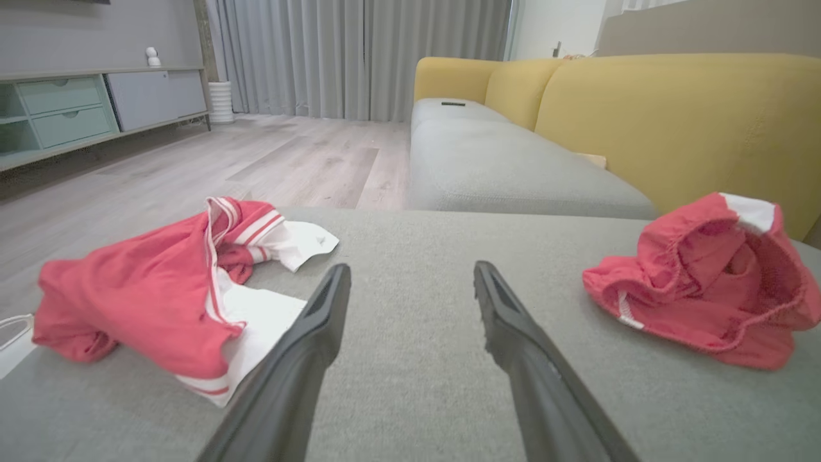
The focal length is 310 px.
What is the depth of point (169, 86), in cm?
215.1
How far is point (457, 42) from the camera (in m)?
3.36
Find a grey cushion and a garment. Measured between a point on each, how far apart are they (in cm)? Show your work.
Grey cushion: at (489, 167), depth ≈ 79.3 cm
Garment: at (714, 289), depth ≈ 27.5 cm
Gap across the image ≈ 24.9 cm
Depth gap = 79.3 - 27.5 = 51.8 cm
Total distance = sqrt(gap across the image^2 + depth gap^2) = sqrt(24.9^2 + 51.8^2) = 57.5 cm
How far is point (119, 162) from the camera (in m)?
1.82
